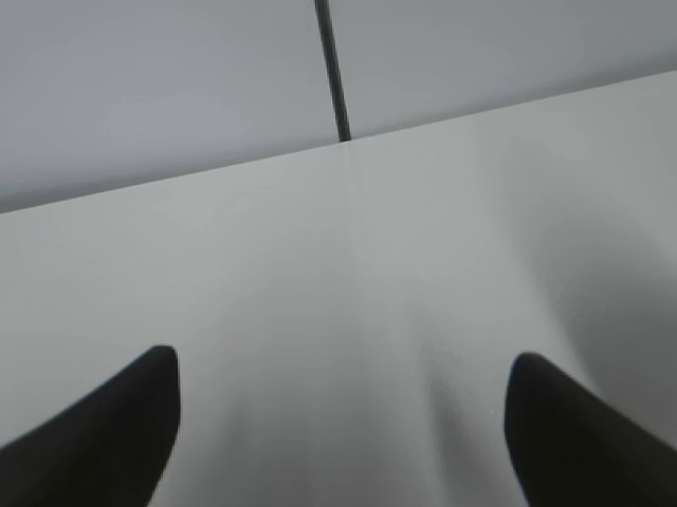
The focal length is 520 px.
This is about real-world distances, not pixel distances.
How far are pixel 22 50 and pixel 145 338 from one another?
7.56 inches

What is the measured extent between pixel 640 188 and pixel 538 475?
0.777 feet

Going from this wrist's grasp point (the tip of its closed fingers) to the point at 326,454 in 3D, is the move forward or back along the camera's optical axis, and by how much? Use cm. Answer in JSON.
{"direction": "forward", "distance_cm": 8.7}

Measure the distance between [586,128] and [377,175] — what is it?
0.14 metres

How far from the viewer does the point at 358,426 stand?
21.4 cm

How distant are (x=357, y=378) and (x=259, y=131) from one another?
20.0 cm

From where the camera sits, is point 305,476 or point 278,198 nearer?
point 305,476

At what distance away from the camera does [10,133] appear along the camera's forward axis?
347 mm

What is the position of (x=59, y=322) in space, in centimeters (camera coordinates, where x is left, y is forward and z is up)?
(14.6, 27.4, -4.5)

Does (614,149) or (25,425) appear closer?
(25,425)

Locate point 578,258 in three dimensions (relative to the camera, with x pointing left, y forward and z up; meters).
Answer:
(-0.119, 0.260, -0.011)

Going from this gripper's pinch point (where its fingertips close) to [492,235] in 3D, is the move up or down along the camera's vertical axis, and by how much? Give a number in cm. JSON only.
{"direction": "up", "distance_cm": 3.2}

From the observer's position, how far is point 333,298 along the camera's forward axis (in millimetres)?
262

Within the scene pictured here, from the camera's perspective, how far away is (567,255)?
0.863 feet

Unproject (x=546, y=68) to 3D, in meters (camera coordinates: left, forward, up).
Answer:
(-0.144, 0.364, 0.117)

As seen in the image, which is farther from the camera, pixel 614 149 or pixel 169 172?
pixel 169 172

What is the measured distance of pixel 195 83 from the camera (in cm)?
33.5

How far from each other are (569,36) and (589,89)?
3.9 cm

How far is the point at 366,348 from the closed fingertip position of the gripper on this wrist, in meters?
0.12

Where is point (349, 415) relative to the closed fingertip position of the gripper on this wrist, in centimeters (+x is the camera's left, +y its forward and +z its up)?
(-0.2, 9.7, -4.3)

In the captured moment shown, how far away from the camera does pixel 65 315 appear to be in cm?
27.8

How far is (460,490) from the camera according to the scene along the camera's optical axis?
192 millimetres

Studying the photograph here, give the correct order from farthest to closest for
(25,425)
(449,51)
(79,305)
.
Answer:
(449,51) > (79,305) > (25,425)

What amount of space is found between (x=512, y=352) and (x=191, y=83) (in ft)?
0.82

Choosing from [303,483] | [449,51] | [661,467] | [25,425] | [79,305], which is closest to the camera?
[661,467]

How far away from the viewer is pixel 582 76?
0.37 m

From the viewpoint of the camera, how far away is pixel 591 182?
29.8cm
